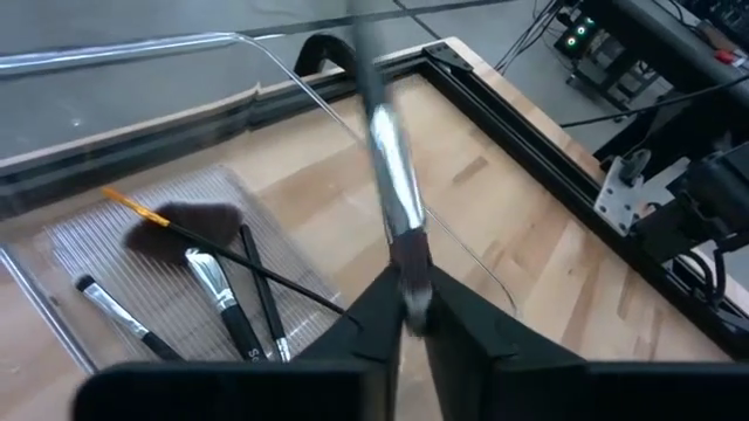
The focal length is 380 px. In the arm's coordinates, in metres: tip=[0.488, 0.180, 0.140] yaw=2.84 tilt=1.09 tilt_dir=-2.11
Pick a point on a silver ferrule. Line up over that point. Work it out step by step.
Silver ferrule: pixel (391, 187)
Where the gripper would land: (412, 280)
Offset right in the image ≈ -0.015 m
Offset up in the image ≈ 0.017 m
Image right, in the arm's axes = (cos(yaw), sin(yaw)) = (cos(2.84), sin(2.84)) = (-0.955, 0.297)
Image up, in the arm's axes = (-sin(yaw), cos(yaw)) = (-0.297, -0.955)
Move = offset right * image right + offset up * image up = -0.015 * (-0.955, 0.297) + 0.017 * (-0.297, -0.955) = (0.009, -0.021) m
New position = tip + move = (0.488, 0.180) + (0.009, -0.021) = (0.497, 0.159) m
Distance to move = sqrt(0.009^2 + (-0.021)^2) = 0.023 m
Lined up already (within 0.02 m)? 0.023 >= 0.02, so no
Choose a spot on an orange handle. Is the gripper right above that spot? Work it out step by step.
Orange handle: pixel (143, 211)
Where the gripper would land: (412, 280)
Offset right in the image ≈ -0.107 m
Offset up in the image ≈ 0.090 m
Image right, in the arm's axes = (cos(yaw), sin(yaw)) = (cos(2.84), sin(2.84)) = (-0.955, 0.297)
Image up, in the arm's axes = (-sin(yaw), cos(yaw)) = (-0.297, -0.955)
Move = offset right * image right + offset up * image up = -0.107 * (-0.955, 0.297) + 0.090 * (-0.297, -0.955) = (0.075, -0.118) m
New position = tip + move = (0.488, 0.180) + (0.075, -0.118) = (0.563, 0.062) m
Distance to move = sqrt(0.075^2 + (-0.118)^2) = 0.140 m
Lined up (within 0.02 m)? 0.140 >= 0.02, so no
